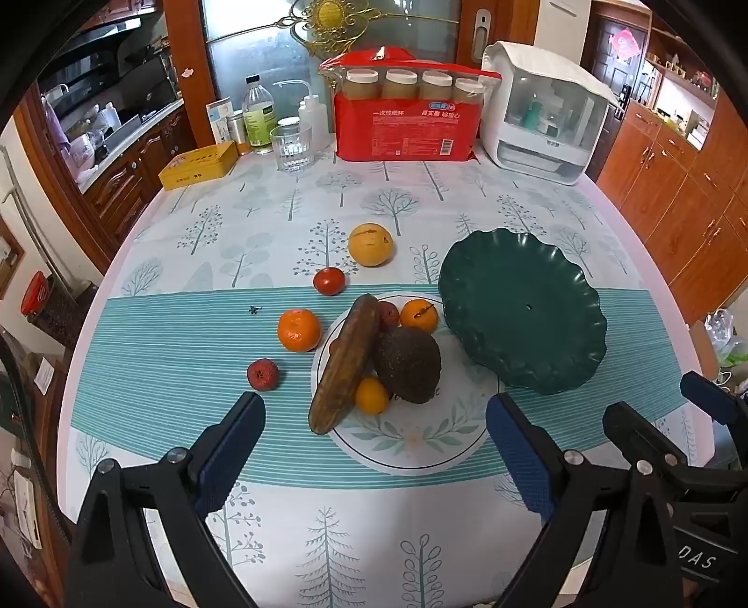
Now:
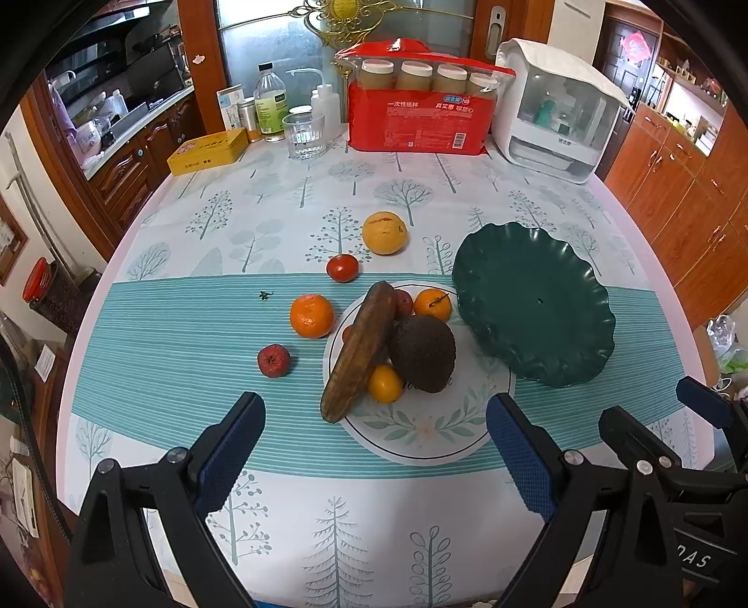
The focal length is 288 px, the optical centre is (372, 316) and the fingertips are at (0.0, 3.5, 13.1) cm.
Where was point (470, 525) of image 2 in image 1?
[461, 533]
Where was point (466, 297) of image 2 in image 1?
[453, 306]
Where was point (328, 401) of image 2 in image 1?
[315, 414]
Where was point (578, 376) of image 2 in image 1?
[569, 381]
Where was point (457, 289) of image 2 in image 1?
[443, 298]
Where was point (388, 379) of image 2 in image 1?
[374, 390]
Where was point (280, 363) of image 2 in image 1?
[268, 377]
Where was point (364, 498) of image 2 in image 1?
[354, 508]
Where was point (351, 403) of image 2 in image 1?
[338, 415]
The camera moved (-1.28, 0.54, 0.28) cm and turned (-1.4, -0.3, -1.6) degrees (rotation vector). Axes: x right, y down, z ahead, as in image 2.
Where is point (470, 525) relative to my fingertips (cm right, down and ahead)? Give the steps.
Same point in image 1: (461, 533)
Lens distortion: too large to triangulate
Estimated depth: about 20.4 cm
Right of the camera: about 9.1 cm
Down from the camera: about 19.4 cm
From the fingertips = (right, down, depth) - fingertips = (9.1, 19.4, 20.4) - (0.0, 3.5, 13.1) = (9.1, 15.9, 7.3) cm
Would the fingertips close on that exact spot? no
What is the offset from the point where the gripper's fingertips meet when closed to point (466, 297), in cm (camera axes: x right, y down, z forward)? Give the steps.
Same point in image 1: (453, 306)
Lens distortion: too large to triangulate
Estimated depth: about 30.4 cm
Right of the camera: about 10.4 cm
Down from the camera: about -2.2 cm
From the fingertips = (right, down, depth) - fingertips = (10.4, -2.2, 30.4) - (0.0, 3.5, 13.1) = (10.4, -5.7, 17.3) cm
Would the fingertips close on that exact spot? no
